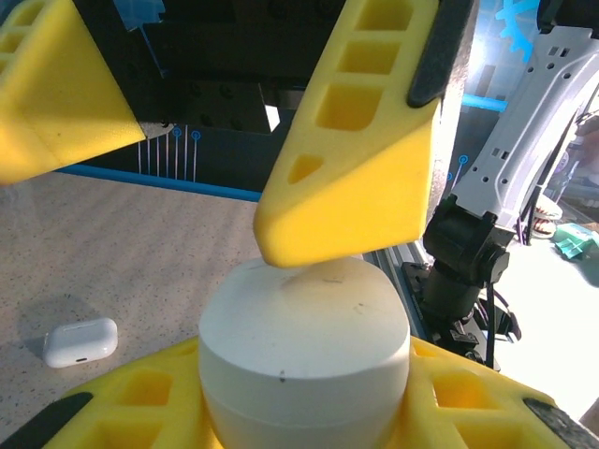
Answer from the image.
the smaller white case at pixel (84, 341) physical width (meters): 0.038
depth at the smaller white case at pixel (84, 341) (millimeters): 326
